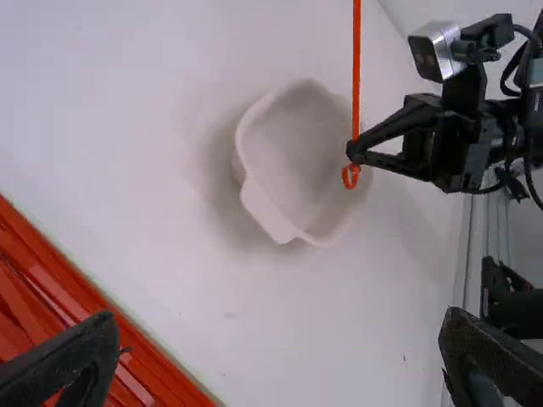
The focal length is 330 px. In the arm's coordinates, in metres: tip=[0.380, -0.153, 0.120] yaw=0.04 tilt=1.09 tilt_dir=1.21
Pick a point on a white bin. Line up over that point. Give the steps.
White bin: pixel (271, 212)
Spot straight below the gripper: (139, 357)
Gap right in the picture: about 0.075 m
Gap up in the picture: about 0.109 m
Picture right, in the arm's axes = (cos(yaw), sin(yaw)) = (cos(0.04), sin(0.04)) = (0.999, 0.040)
Picture up, in the arm's axes = (-sin(yaw), cos(yaw)) = (-0.040, 0.999)
Move = gap right * picture right + gap up * picture up = 0.075 * (0.999, 0.040) + 0.109 * (-0.040, 0.999) = (0.071, 0.112) m
Goal = tip + move = (0.380, -0.153) + (0.071, 0.112) = (0.451, -0.041) m
Distance to move = sqrt(0.071^2 + 0.112^2) = 0.133 m
Lined up before moving (within 0.02 m)? 0.133 >= 0.02, so no
